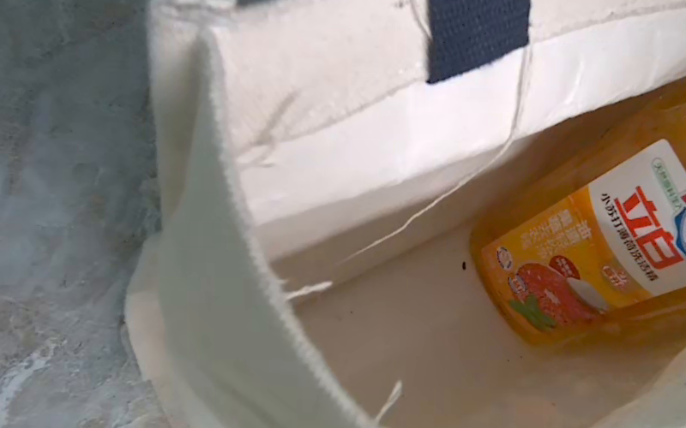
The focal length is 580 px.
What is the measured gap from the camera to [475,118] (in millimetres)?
155

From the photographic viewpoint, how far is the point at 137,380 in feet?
0.996

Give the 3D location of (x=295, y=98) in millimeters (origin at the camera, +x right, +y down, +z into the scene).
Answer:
(-7, -20, 115)

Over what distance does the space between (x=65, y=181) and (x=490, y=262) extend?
22.9cm

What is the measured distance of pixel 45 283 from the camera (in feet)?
1.008

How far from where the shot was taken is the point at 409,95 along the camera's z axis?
0.135 metres

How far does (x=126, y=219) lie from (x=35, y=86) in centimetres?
7.6

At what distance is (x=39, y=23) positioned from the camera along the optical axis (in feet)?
1.152

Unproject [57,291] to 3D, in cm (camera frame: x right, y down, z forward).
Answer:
(-12.7, 3.6, 30.8)

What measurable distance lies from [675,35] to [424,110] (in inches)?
4.64

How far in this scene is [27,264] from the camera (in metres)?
0.309

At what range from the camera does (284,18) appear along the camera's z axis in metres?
0.103

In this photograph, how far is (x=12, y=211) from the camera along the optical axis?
315 millimetres

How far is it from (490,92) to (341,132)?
0.046 m

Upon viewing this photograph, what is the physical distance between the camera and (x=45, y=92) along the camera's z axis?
33.9 cm

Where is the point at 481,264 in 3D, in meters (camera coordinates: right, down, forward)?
(0.090, 0.031, 0.360)
